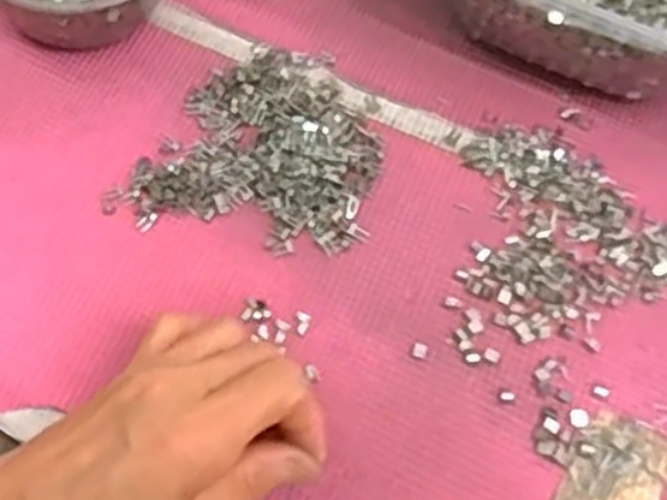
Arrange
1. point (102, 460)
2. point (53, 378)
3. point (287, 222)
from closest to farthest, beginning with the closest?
point (102, 460) < point (53, 378) < point (287, 222)

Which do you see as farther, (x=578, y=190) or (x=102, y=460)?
(x=578, y=190)

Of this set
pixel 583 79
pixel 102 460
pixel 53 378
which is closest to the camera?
pixel 102 460

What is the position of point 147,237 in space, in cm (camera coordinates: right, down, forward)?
(-8.8, -0.6, 42.4)

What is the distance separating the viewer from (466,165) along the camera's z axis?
1.532ft

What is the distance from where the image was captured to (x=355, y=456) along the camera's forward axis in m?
0.40

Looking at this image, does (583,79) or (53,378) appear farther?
(583,79)

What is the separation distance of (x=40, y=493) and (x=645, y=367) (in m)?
0.27

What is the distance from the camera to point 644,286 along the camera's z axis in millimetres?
453

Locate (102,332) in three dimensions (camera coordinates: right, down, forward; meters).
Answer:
(-0.104, 0.037, 0.403)

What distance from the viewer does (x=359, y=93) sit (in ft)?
1.56

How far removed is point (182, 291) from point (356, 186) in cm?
10.0

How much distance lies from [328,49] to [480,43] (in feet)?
0.27

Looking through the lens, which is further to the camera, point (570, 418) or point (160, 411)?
point (570, 418)

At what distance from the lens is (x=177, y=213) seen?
0.43 meters

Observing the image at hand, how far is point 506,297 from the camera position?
1.436 feet

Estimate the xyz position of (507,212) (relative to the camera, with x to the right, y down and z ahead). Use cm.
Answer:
(8.2, -1.9, 45.8)

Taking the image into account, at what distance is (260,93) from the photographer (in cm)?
46.0

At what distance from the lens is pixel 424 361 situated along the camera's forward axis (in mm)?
420

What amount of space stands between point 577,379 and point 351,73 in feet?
0.61

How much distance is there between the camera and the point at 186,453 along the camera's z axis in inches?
11.82

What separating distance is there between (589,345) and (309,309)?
4.93 inches

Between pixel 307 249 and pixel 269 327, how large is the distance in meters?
0.04
